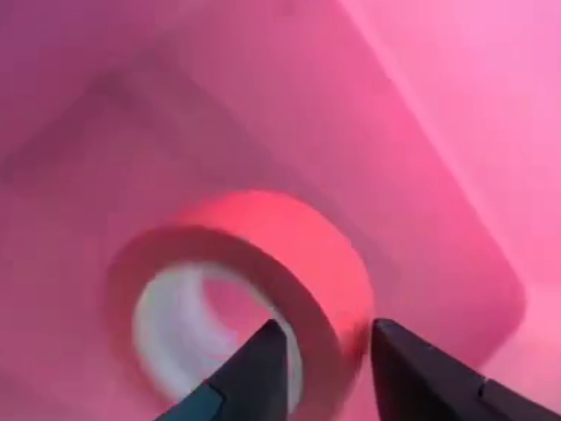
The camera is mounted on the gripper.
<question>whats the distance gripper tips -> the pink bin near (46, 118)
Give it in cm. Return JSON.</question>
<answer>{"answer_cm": 10.2}</answer>
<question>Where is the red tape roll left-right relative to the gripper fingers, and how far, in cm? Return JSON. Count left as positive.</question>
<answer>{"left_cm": 1.9}</answer>
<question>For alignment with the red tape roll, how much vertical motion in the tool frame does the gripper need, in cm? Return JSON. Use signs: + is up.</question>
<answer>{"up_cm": 2.5}</answer>
